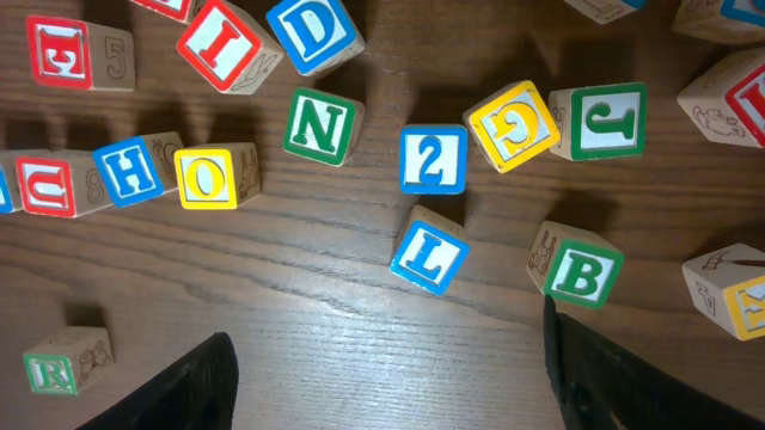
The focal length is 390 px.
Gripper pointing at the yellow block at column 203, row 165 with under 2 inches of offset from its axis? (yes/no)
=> no
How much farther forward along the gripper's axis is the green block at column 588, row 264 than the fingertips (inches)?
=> 3.3 inches
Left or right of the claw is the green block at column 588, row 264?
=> right
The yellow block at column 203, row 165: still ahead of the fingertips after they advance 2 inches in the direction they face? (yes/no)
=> yes
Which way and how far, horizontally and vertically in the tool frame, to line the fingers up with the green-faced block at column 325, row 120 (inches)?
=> left: 1.0 inches, up: 1.5 inches
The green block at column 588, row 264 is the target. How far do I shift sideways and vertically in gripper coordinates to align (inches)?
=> right: 3.8 inches, down: 1.0 inches
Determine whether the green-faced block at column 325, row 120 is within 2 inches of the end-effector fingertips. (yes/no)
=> no
